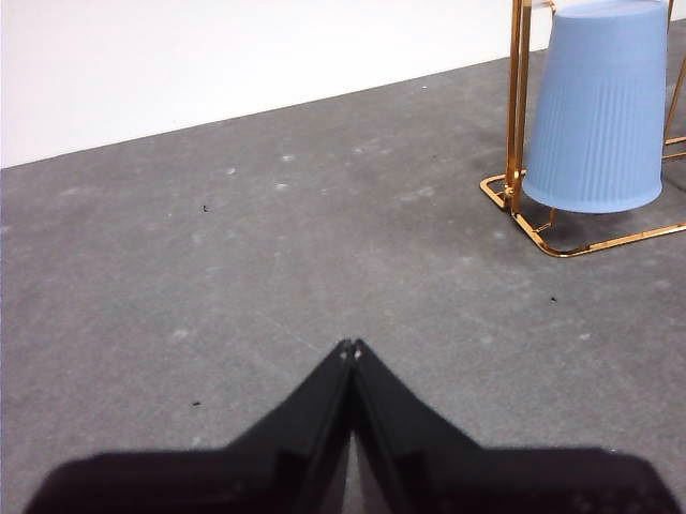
Question: Along the viewing direction, how far away is the rack?
Answer: ~36.1 cm.

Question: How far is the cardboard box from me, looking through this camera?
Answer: No cardboard box in view, so I can't say.

